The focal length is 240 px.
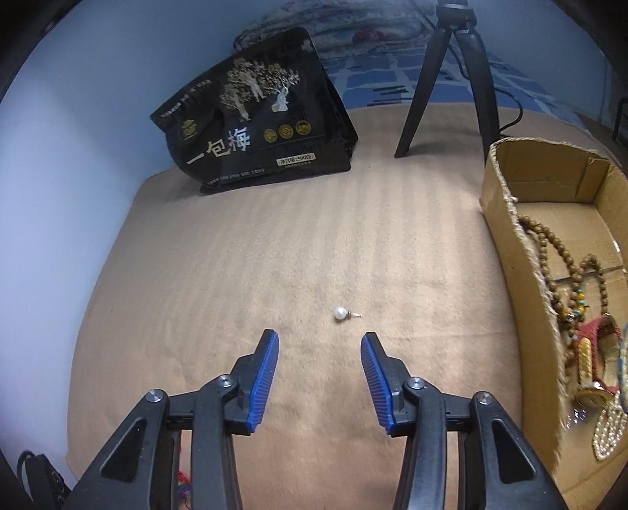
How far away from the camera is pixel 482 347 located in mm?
120

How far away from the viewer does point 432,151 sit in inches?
8.59

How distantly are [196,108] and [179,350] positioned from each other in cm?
27.6

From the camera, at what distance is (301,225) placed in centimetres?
22.2

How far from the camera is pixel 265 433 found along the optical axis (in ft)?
0.454

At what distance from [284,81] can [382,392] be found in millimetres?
256

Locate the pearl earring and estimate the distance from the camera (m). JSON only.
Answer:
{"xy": [340, 313], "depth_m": 0.162}

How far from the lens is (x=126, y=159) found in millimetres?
410

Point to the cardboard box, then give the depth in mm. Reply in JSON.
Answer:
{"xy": [511, 250], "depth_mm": 107}

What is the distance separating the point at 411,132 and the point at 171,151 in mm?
309

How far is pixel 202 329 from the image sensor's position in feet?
0.663

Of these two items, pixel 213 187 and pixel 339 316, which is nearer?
pixel 339 316

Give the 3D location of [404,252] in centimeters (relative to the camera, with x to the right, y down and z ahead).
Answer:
(6.6, -1.5, 17.3)

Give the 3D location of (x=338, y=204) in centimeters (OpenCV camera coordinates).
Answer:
(2.1, -6.4, 22.0)

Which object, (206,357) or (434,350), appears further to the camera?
(206,357)

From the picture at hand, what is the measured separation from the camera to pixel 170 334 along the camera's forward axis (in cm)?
21.4

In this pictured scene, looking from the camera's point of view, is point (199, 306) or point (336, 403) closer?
point (336, 403)

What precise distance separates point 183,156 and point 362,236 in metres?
0.271

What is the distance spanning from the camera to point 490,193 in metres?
0.129
